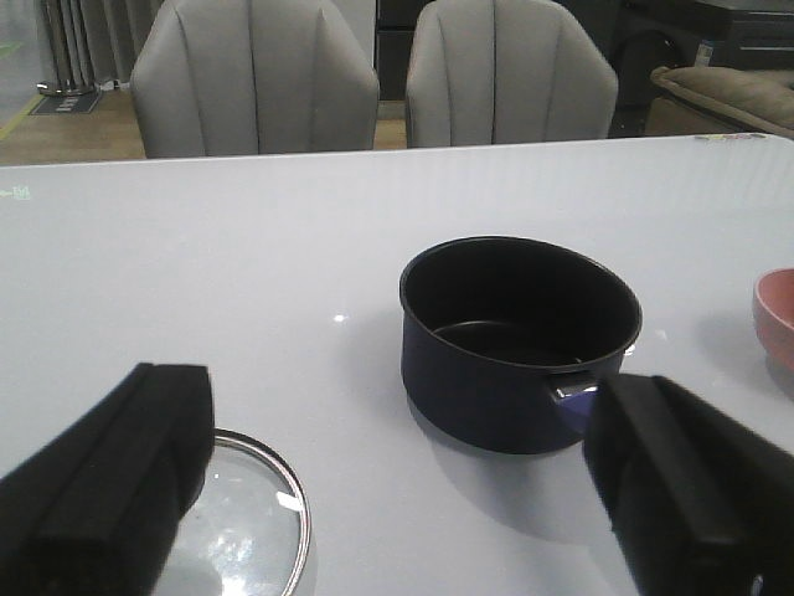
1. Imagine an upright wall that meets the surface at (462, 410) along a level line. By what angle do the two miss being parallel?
6 degrees.
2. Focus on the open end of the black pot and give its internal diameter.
155 mm.
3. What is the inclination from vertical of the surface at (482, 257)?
3 degrees.
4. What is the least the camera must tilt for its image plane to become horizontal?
56 degrees.
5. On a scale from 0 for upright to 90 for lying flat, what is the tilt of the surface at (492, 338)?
87 degrees.
